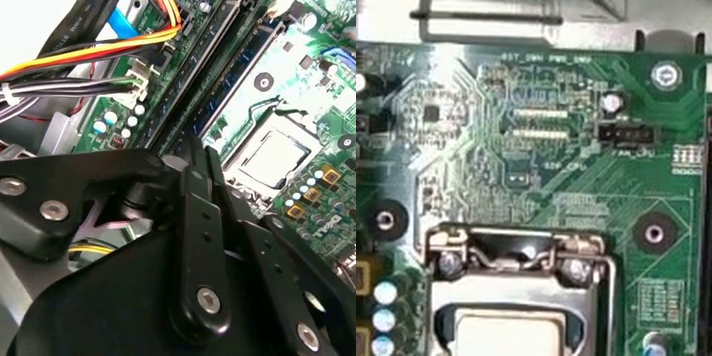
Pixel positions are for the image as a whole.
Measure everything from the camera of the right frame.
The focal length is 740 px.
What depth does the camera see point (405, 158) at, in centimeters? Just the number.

21.7

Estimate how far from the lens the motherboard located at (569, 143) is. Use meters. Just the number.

0.205

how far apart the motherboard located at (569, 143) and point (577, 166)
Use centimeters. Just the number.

0.6

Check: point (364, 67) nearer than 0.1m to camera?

nope

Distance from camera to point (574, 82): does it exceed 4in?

yep

